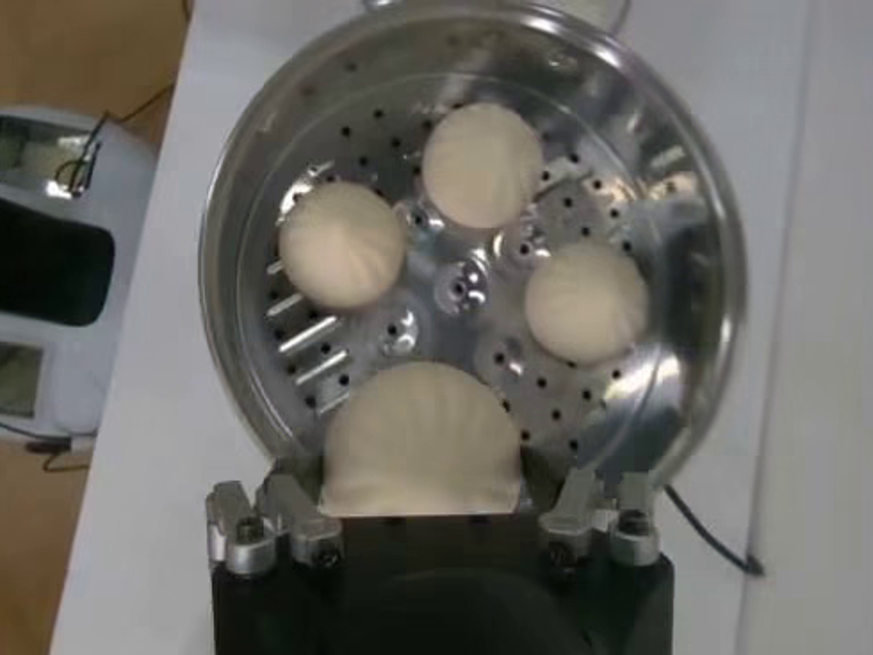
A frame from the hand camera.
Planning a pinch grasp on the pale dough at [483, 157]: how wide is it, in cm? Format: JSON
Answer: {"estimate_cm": 7.3}
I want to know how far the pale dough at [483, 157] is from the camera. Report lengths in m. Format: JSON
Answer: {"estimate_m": 0.351}
